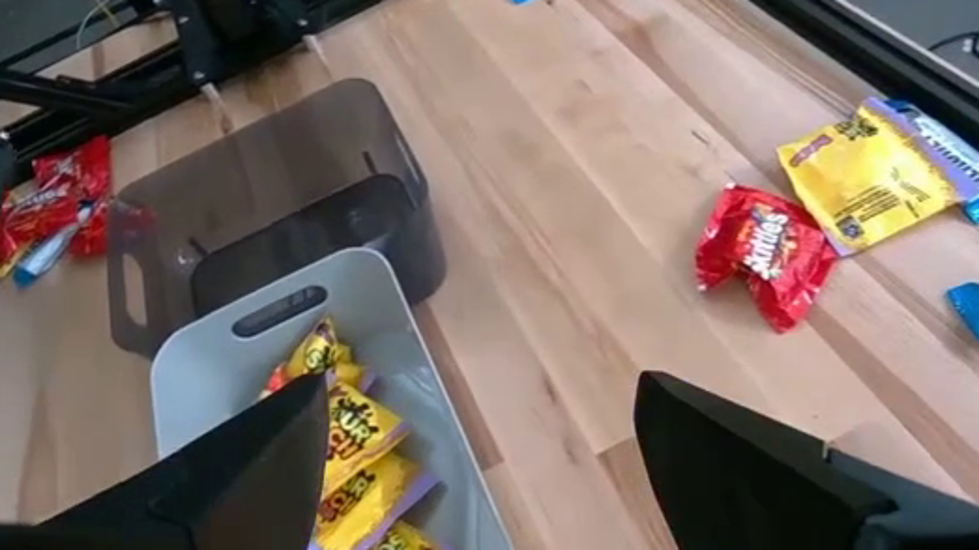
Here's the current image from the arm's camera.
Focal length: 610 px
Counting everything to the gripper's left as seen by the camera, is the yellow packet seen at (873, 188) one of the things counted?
no
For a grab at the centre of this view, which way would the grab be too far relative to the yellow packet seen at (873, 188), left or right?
left
